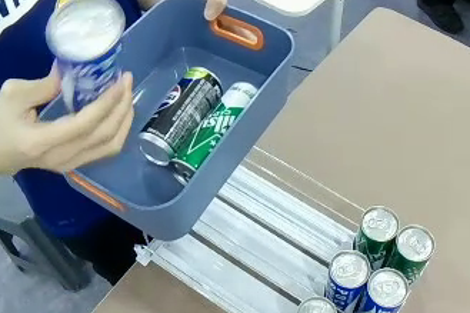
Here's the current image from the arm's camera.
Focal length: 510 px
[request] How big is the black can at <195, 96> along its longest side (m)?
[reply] About 0.121 metres
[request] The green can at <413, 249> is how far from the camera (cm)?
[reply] About 64.5 centimetres
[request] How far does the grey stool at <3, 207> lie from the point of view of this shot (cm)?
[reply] About 135.5 centimetres
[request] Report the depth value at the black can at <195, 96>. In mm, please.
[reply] About 563 millimetres
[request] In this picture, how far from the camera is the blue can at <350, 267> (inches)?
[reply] About 24.9 inches
